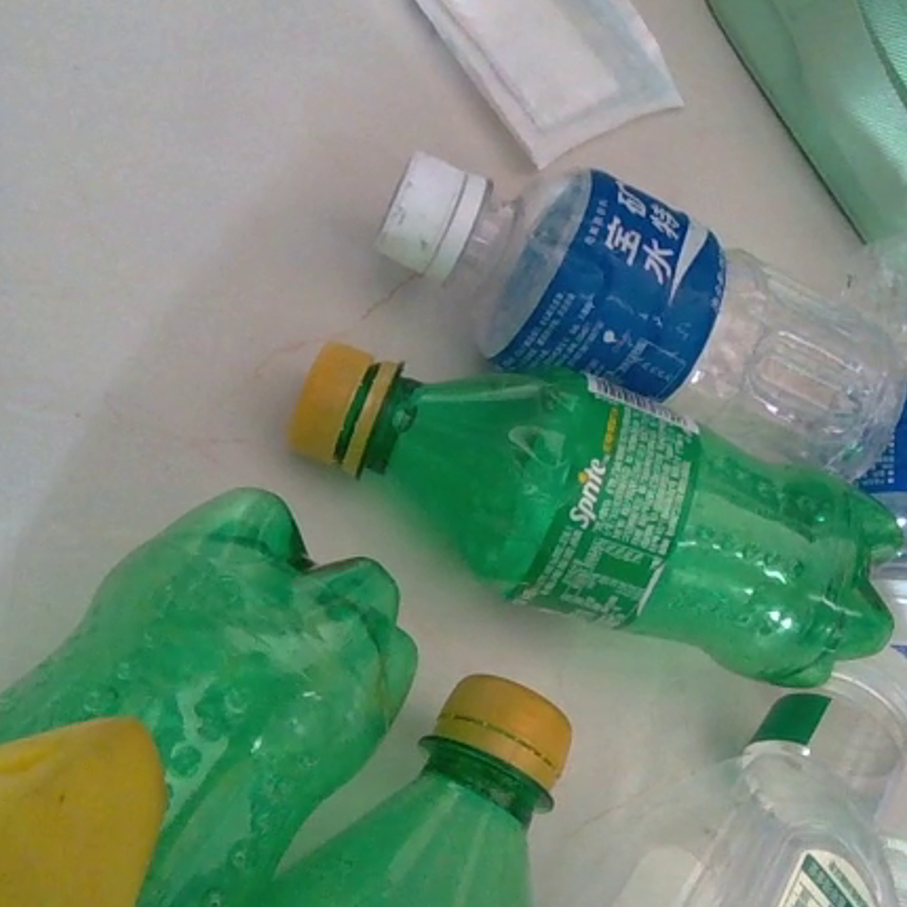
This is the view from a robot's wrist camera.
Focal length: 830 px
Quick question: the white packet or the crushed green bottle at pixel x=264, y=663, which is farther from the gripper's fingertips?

The white packet.

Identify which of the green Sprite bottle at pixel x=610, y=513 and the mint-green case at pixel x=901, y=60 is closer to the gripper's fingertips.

The green Sprite bottle.

